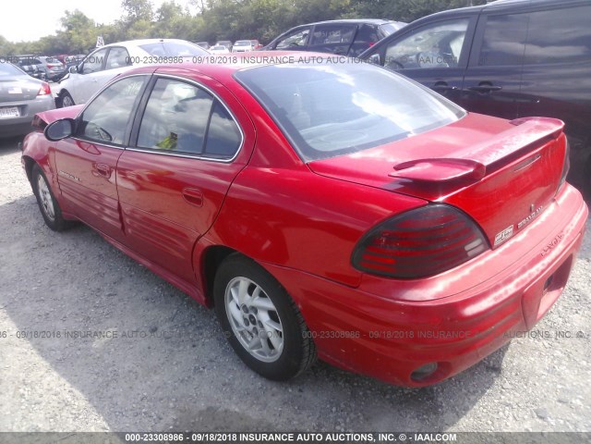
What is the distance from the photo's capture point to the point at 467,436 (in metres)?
2.06

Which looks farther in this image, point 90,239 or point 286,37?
point 286,37

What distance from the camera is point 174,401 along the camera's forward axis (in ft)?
7.77

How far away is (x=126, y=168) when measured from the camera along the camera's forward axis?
2963mm

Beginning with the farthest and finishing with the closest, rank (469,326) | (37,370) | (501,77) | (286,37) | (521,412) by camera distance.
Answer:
1. (286,37)
2. (501,77)
3. (37,370)
4. (521,412)
5. (469,326)

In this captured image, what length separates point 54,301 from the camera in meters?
3.34

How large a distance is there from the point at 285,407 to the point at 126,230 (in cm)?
161

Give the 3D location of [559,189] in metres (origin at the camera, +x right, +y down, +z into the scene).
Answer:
(1.35, -0.17, 2.47)

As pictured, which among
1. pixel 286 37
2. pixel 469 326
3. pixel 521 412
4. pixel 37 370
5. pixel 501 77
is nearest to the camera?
pixel 469 326

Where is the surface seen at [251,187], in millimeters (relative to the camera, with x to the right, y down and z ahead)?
(-197, -155, 2168)

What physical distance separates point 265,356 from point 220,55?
1.92 meters

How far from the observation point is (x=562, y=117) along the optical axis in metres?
3.97

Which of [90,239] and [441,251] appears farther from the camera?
[90,239]

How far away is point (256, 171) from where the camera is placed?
7.21 ft

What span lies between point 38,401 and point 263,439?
46.8 inches

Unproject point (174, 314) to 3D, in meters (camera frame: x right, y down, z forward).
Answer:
(-0.77, 0.59, 3.09)

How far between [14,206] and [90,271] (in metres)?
2.21

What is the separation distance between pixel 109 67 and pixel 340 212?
26.8 ft

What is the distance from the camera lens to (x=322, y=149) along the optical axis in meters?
2.17

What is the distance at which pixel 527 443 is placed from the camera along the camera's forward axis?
2.00 meters

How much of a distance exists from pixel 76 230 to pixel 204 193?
8.74 ft

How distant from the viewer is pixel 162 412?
2.31 metres
